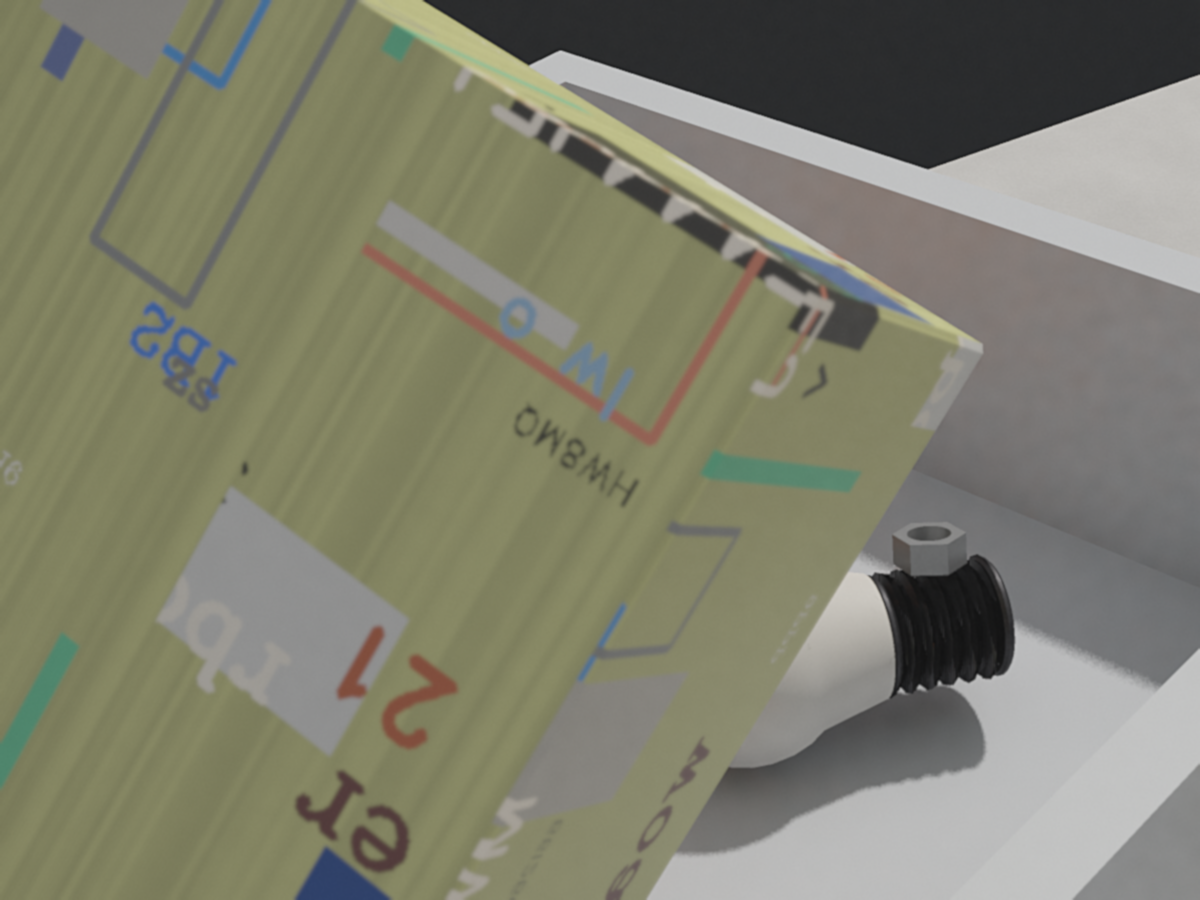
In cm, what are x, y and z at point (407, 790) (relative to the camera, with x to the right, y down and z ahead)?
(-1.8, 3.2, 21.1)

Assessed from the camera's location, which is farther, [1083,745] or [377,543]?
[1083,745]

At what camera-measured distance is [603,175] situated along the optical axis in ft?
0.68

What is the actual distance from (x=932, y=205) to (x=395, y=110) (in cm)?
31.1

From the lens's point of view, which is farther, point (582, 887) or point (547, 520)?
point (582, 887)

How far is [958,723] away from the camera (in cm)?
47.1

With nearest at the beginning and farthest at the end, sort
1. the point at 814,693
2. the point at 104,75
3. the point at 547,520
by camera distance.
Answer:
the point at 547,520 → the point at 104,75 → the point at 814,693

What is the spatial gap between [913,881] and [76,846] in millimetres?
239

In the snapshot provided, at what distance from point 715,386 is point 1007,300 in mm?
319

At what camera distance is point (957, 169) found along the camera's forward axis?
0.69m

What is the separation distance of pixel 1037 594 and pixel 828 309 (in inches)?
12.52

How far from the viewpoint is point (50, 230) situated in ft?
0.75

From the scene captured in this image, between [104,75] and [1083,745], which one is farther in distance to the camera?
[1083,745]

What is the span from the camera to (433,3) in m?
0.85

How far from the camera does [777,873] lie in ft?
1.43

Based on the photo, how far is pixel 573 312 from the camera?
0.21 meters

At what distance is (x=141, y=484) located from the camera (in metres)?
0.22

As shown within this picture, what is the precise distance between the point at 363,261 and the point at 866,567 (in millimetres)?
316

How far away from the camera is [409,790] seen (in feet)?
0.69

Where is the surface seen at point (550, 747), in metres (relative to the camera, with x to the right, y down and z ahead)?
(-0.004, 0.027, 0.206)

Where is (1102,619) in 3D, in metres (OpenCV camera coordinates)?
(0.110, 0.037, 0.499)

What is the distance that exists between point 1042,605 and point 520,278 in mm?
317

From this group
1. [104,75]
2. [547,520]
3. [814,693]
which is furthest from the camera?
[814,693]
